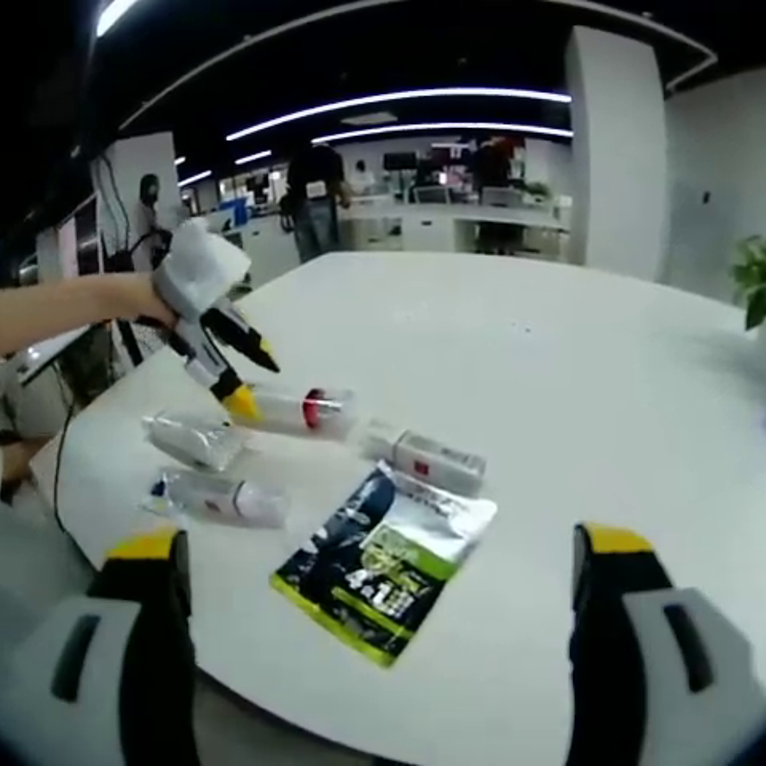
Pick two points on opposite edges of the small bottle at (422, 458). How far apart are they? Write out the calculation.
Actual size ≈ 3.6 cm
Endpoints: (416, 476), (430, 438)
Apparent size = √((430 - 416)² + (476 - 438)²) = 40 px
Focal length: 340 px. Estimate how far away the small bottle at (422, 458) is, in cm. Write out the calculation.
Distance from the camera = focal length · actual size / apparent size = 340 · 3.6 / 40 = 30.6 cm
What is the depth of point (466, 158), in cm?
373.9
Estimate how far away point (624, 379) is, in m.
0.391
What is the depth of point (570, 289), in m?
0.712
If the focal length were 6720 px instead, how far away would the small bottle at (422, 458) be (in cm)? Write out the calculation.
Distance from the camera = focal length · actual size / apparent size = 6720 · 3.6 / 40 = 604.8 cm
